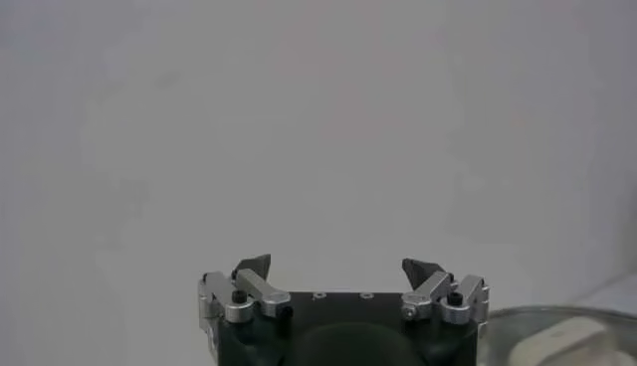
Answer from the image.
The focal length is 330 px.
Is the gap between the camera and point <463, 237> smaller than 20 cm? nope
Measured from the camera, is point <295, 74> farther than point <558, 25>? nope
For this image, is point <335, 130> less than 30 cm away from the camera? nope
Point <335, 130> from point <474, 44>, distance, in centimeters? A rough figure will do. 31 cm
point <474, 44> vs point <65, 95>, which is further away point <474, 44>
Work out how far point <223, 184> is from the camera's viewpoint. (in centimeters) A rough figure will do. 49 cm
What is the Euclidean distance between point <558, 25> and point <223, 184>, in centimeters? A rough figure will do. 71 cm
